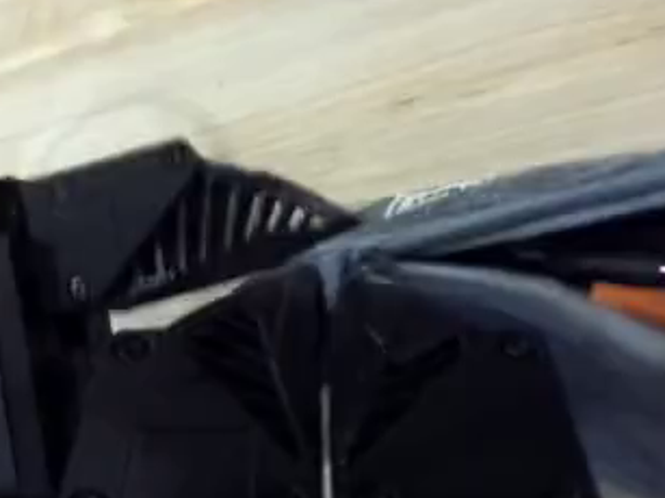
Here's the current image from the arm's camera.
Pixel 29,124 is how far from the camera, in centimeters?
45.1

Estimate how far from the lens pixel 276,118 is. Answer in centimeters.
36.4

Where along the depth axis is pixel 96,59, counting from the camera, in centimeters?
43.5

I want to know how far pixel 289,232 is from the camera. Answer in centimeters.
22.9

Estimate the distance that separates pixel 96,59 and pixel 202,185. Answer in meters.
0.244

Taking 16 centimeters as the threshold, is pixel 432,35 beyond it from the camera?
yes

